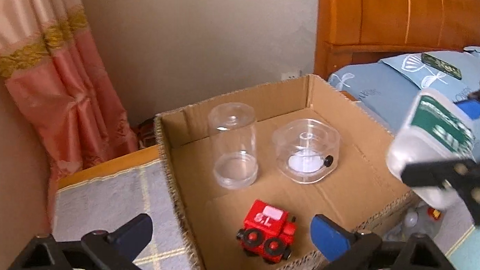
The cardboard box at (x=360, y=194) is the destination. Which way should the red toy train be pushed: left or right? Right
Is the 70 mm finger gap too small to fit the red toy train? No
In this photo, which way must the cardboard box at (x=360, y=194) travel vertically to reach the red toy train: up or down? Down
